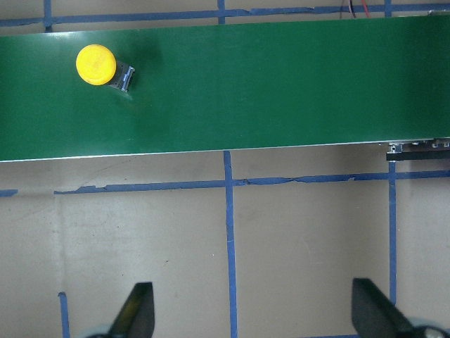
the yellow button distance from fingertips ... 0.304 meters.
